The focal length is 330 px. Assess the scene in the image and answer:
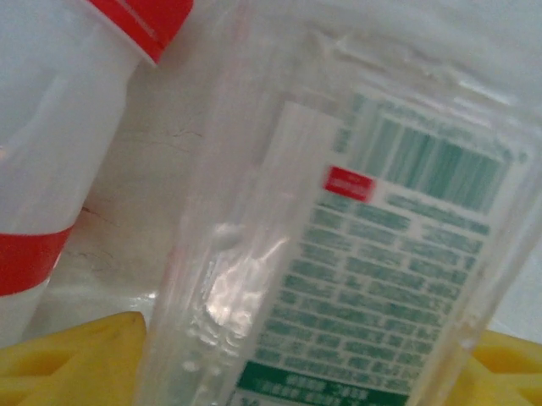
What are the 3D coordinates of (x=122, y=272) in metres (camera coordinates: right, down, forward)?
(-0.045, 0.022, 0.104)

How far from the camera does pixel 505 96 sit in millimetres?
100

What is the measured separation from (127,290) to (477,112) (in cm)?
12.3

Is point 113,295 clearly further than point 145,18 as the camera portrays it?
Yes

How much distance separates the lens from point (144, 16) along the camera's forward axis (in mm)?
66

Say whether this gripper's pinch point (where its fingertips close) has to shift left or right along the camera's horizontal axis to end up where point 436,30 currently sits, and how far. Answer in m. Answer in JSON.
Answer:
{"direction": "right", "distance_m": 0.047}

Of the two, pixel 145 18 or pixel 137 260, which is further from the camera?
pixel 137 260

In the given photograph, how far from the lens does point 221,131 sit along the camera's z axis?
9.5 centimetres

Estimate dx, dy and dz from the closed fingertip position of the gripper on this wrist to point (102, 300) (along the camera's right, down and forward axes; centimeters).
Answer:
(-5.4, -0.4, 1.4)

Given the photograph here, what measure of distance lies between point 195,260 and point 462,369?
7.5cm

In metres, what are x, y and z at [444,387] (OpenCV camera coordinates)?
(0.036, 0.038, 0.067)

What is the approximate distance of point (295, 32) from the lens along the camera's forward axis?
89mm

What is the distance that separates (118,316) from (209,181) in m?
0.044

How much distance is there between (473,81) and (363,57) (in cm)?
3.5

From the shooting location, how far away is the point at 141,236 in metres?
0.102

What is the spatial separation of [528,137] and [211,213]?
0.103 m

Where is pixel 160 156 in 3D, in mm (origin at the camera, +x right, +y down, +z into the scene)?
(-30, -14, 95)

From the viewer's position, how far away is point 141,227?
0.101m

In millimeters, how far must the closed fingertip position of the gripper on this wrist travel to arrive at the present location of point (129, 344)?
37

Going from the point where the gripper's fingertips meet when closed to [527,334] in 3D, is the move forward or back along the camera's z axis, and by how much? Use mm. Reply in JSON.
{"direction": "forward", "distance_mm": 35}

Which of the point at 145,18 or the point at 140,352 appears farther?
the point at 140,352

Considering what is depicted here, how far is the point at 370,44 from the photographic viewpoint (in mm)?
92

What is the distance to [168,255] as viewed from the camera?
0.342 ft

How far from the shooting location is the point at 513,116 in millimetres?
102
